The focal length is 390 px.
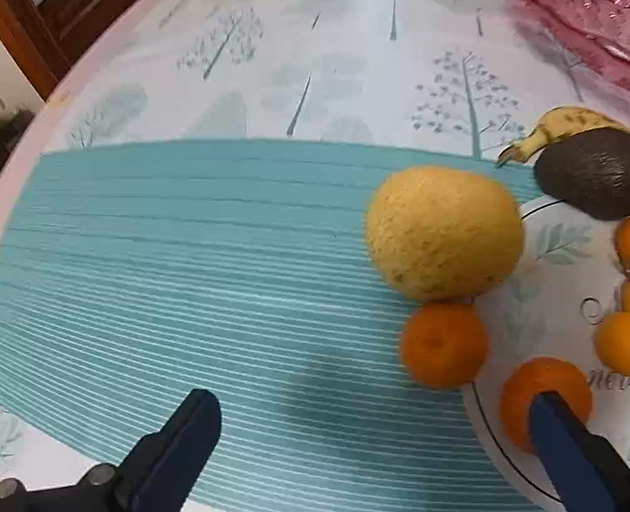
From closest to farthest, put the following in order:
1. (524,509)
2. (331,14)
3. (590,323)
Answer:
(524,509) < (590,323) < (331,14)

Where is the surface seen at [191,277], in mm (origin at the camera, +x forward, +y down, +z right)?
(225, 12, -75)

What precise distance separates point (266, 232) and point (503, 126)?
0.18 meters

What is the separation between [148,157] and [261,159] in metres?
0.10

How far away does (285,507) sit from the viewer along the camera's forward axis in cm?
16.1

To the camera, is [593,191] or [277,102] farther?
[277,102]

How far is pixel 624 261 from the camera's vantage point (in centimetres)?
17.5

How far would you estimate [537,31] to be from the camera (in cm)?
29.8

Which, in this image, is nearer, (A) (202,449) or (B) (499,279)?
(A) (202,449)

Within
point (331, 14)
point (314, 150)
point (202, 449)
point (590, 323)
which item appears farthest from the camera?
point (331, 14)

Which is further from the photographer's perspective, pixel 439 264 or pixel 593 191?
pixel 593 191

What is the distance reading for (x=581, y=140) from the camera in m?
0.18

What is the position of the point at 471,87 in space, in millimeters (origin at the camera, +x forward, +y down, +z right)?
(264, -134, 116)

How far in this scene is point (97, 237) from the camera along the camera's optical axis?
0.25 metres

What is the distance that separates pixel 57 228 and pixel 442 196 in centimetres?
28.9

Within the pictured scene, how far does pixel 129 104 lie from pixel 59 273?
17.0 cm

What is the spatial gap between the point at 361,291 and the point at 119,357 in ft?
0.50

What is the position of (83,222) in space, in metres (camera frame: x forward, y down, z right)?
(0.263, -0.029, -0.182)

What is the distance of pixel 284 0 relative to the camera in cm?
36.5

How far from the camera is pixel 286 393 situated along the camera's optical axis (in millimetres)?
187

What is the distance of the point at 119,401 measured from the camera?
0.648 feet

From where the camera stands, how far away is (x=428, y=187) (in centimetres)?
14.3

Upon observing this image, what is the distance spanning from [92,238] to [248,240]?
12.8 cm
